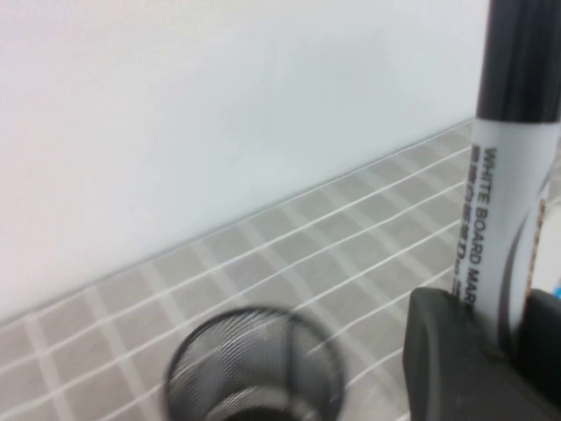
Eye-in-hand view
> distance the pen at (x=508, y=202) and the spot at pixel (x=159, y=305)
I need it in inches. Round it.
15 in
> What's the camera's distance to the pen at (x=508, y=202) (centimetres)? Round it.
10 cm
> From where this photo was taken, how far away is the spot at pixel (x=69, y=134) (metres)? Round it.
0.38 m
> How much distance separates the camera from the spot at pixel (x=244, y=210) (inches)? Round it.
21 in
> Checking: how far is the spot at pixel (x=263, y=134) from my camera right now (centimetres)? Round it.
48 cm
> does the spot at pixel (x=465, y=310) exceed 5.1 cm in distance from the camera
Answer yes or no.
yes
